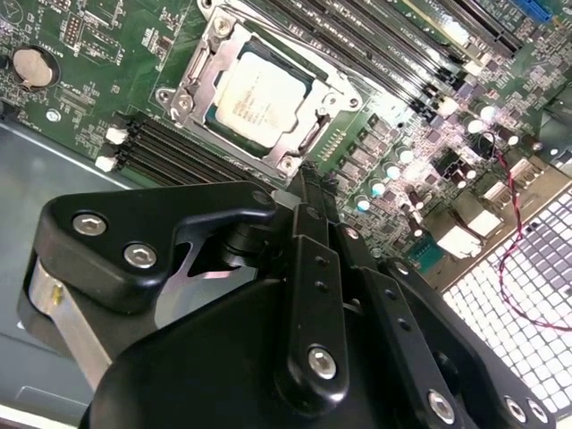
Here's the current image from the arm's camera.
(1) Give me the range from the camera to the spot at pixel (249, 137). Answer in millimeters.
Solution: Approximately 207 mm.
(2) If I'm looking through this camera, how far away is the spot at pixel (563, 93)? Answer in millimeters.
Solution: Approximately 197 mm.
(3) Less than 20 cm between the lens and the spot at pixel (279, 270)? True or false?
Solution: True.
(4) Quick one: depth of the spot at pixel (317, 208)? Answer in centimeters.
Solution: Approximately 12.7 cm.
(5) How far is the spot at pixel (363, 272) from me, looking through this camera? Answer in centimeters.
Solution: Approximately 9.9 cm.
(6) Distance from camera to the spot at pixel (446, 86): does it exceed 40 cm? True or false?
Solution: False.
